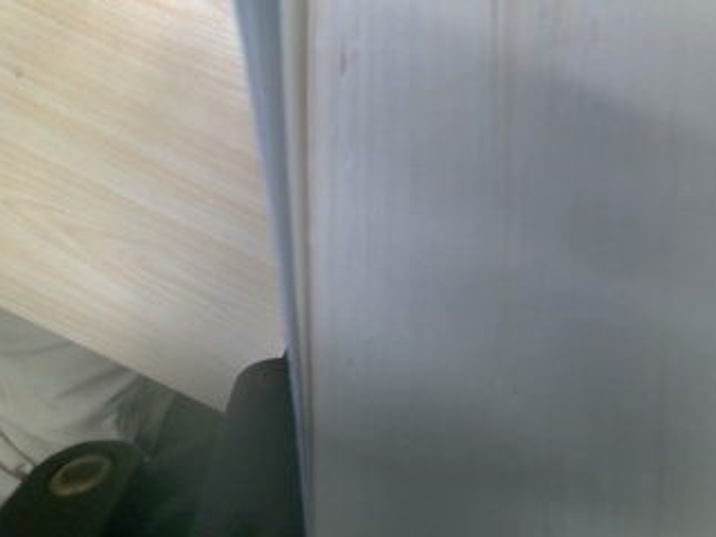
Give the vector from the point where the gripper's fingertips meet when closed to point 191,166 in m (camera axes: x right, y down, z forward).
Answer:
(-0.121, -0.072, 0.200)

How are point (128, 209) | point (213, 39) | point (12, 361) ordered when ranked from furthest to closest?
1. point (12, 361)
2. point (128, 209)
3. point (213, 39)

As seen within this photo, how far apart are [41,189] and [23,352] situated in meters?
0.17

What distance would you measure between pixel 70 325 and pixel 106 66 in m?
0.17

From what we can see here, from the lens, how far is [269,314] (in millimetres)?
321

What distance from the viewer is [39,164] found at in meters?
0.33

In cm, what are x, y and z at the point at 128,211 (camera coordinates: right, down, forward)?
(-14.5, -3.6, 32.2)

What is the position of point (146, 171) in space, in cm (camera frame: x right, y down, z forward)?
(-13.2, -6.1, 31.6)

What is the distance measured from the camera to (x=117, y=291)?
33.4 centimetres

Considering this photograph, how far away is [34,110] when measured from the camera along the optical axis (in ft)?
1.05

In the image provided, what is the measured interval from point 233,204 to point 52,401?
0.26 meters

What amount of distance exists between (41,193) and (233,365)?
0.17 metres

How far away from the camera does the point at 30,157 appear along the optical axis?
1.068ft

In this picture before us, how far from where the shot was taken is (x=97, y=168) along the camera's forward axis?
32.0 centimetres

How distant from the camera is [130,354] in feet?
1.12

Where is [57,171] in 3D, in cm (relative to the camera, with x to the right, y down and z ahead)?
(-19.1, -6.2, 32.5)

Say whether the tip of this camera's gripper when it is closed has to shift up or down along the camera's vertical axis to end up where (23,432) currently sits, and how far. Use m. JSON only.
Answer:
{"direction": "down", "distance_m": 0.130}

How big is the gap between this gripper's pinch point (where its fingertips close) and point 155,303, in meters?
0.27

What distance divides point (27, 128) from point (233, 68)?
0.14 m

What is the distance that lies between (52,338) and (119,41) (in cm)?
24.9

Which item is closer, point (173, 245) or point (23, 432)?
point (173, 245)

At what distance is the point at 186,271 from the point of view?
0.32 m

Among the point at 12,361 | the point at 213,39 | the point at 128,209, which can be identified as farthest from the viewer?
the point at 12,361

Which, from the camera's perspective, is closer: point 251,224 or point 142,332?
point 251,224

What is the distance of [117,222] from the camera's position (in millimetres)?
325

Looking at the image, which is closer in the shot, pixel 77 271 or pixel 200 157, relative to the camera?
pixel 200 157
